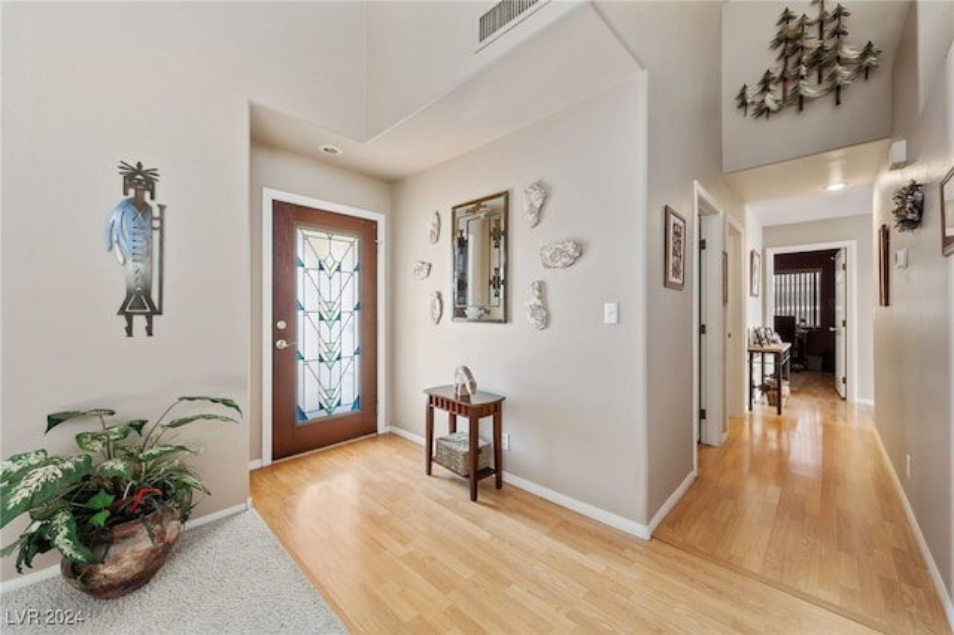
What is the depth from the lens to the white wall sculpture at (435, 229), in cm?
336.4
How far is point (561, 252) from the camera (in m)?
2.451
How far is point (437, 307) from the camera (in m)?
3.373
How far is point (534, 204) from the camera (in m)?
2.605
